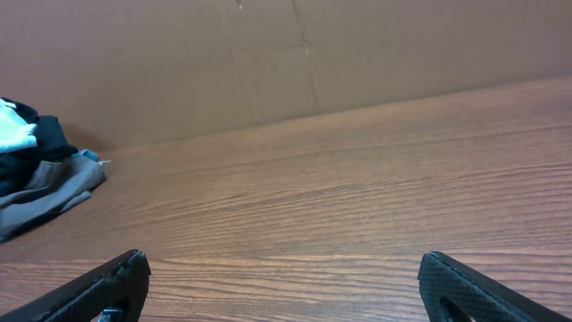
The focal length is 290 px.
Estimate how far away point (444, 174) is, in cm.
36.7
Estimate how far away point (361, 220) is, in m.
0.34
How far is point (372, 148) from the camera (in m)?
0.46
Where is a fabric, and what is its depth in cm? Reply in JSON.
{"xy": [63, 182], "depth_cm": 57.2}
